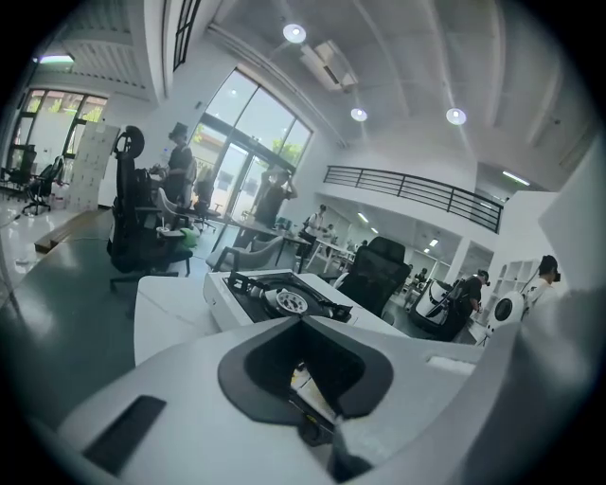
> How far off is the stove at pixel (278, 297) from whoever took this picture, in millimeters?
271 millimeters.
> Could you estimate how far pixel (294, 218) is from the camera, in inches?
214.6 inches.
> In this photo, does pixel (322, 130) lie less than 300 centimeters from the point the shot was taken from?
No.
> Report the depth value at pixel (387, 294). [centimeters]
108.5 centimeters.
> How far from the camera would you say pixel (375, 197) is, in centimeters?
417.2 centimeters.
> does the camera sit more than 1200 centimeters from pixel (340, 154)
No.
